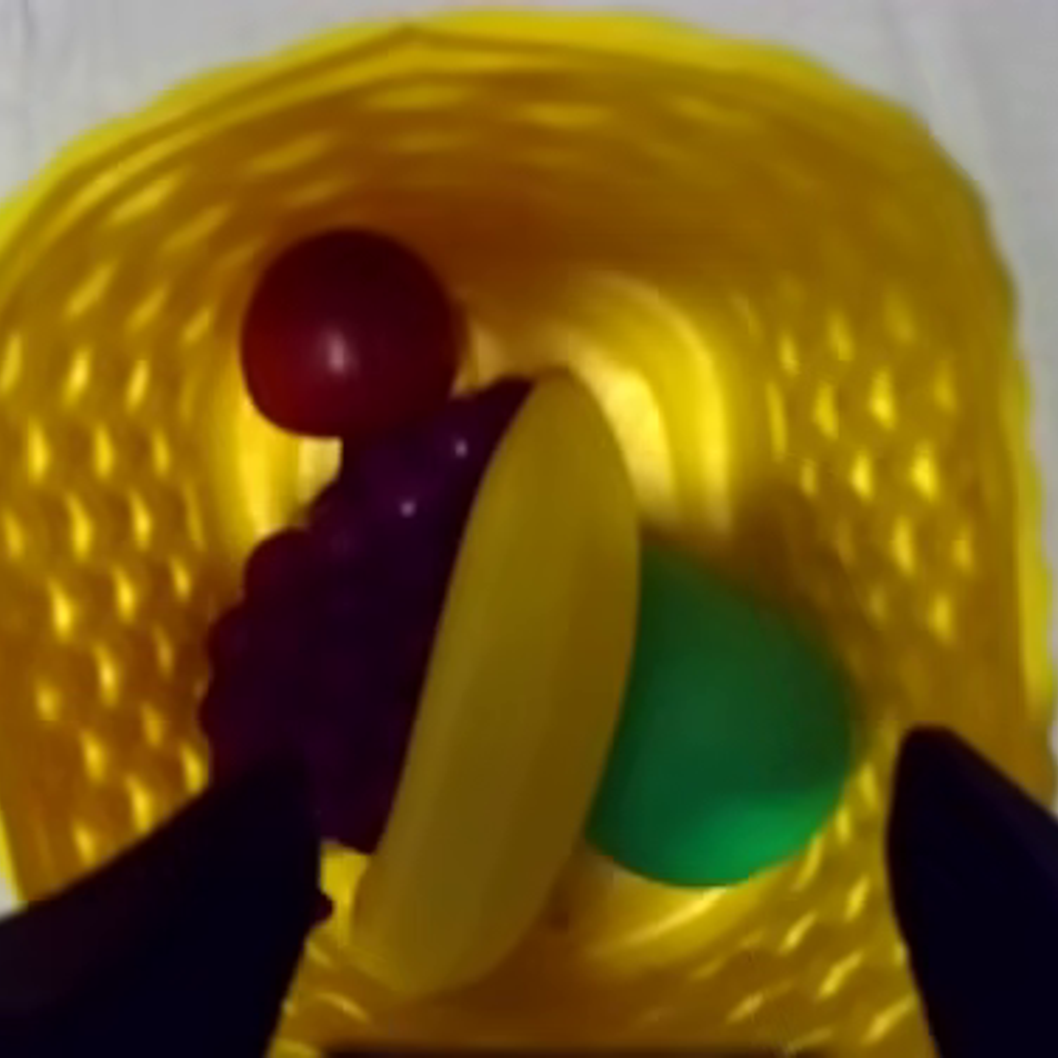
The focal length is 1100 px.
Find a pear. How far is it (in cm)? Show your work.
Position in the image: (733, 718)
Edge pixels: (702, 888), (760, 599)
Size in pixels = sqrt((760 - 702)^2 + (888 - 599)^2) = 295 px
Physical size: about 6.3 cm
Depth = focal length * physical size / size in pixels = 1100 * 6.3 / 295 = 23.5 cm
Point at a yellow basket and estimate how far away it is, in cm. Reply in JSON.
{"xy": [35, 395], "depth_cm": 16.8}
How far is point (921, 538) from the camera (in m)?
0.211
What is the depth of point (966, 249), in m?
0.165
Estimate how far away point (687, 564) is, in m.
0.232
